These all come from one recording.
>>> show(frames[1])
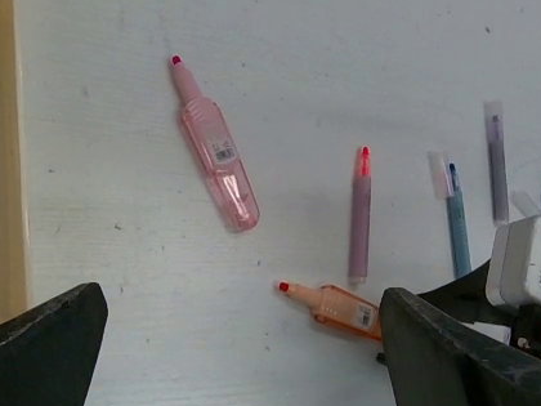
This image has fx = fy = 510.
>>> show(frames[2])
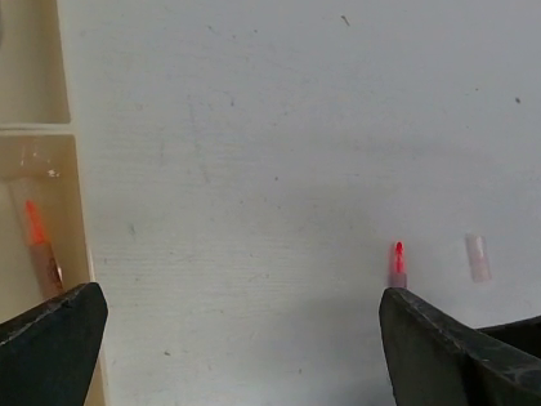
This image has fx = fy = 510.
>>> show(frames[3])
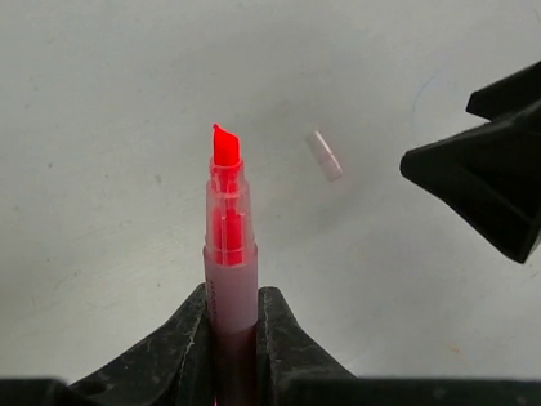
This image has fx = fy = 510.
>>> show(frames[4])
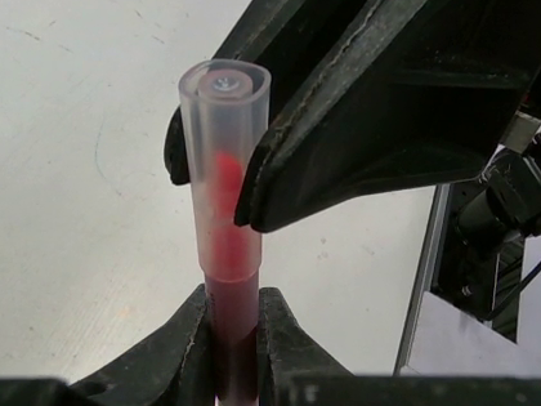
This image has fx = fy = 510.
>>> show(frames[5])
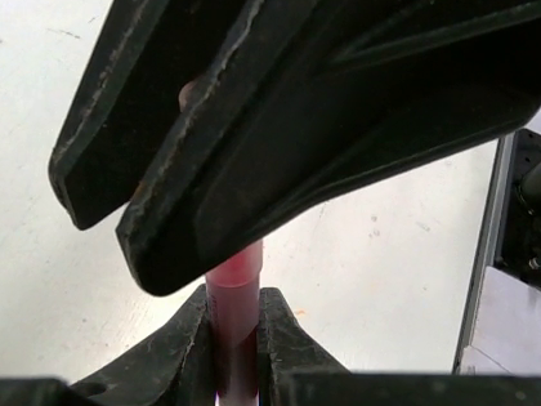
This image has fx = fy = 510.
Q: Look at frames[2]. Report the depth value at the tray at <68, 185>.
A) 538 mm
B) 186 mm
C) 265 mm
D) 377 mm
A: C) 265 mm
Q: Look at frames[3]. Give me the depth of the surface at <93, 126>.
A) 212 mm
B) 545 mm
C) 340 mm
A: C) 340 mm
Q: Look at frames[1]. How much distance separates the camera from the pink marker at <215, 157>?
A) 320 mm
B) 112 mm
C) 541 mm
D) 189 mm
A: A) 320 mm
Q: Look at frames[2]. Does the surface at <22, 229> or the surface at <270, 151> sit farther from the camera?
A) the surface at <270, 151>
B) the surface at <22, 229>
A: A) the surface at <270, 151>
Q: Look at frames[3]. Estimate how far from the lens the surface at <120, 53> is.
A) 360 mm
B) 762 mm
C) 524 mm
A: A) 360 mm
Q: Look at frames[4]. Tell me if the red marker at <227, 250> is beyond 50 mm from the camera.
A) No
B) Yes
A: B) Yes
